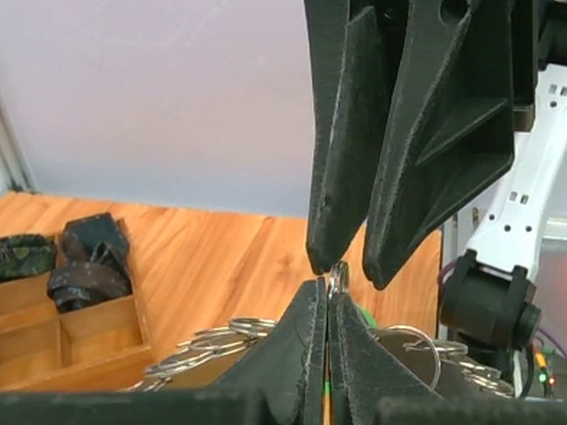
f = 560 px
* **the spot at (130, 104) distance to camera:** 872 millimetres
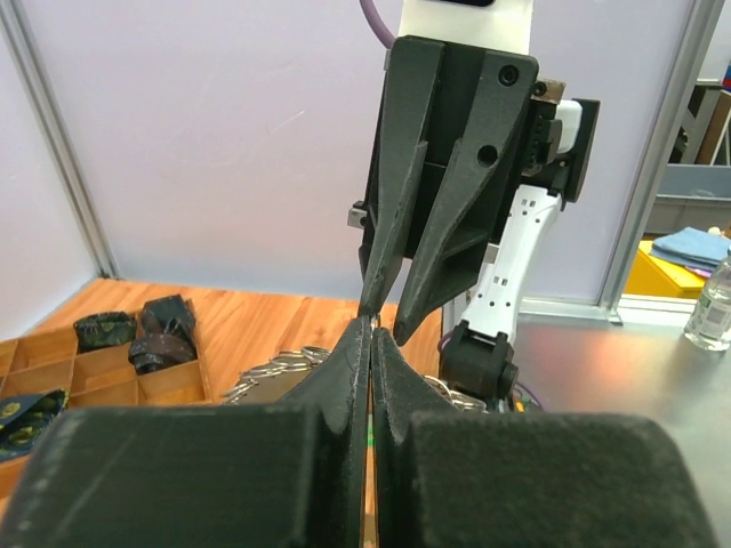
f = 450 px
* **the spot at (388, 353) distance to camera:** 113 millimetres
